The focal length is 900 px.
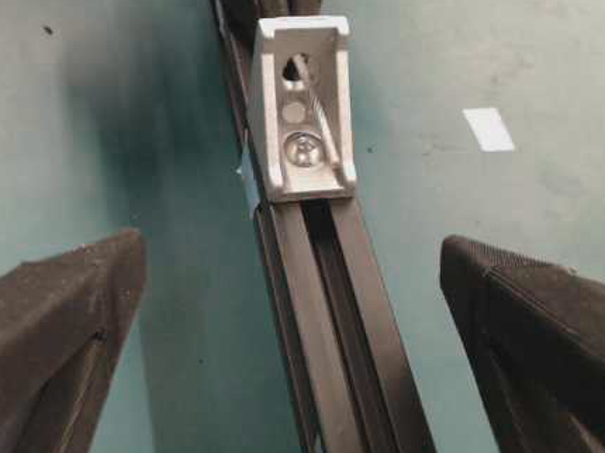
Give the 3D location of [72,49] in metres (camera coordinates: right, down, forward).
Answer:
(-0.069, -0.053, 0.267)

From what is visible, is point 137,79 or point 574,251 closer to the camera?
point 574,251

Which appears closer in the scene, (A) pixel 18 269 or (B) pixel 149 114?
(A) pixel 18 269

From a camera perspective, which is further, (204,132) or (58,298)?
(204,132)

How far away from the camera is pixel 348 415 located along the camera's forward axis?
159 millimetres

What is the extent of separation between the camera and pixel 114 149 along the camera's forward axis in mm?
243

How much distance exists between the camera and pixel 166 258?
0.728 ft

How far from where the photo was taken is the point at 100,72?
0.263m

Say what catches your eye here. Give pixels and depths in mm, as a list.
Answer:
- bracket (304, 107): 197 mm

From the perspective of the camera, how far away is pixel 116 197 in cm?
23.2

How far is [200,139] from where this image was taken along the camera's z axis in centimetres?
25.0

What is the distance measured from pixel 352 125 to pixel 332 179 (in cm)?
7.5

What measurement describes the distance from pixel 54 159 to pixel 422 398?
0.115 m

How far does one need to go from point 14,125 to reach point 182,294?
7.3 centimetres

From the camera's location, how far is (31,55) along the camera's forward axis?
0.864 feet

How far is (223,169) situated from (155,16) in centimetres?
6.9

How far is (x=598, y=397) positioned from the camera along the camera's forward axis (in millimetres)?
106

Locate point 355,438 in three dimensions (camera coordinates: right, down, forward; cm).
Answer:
(0.9, 3.7, 15.6)
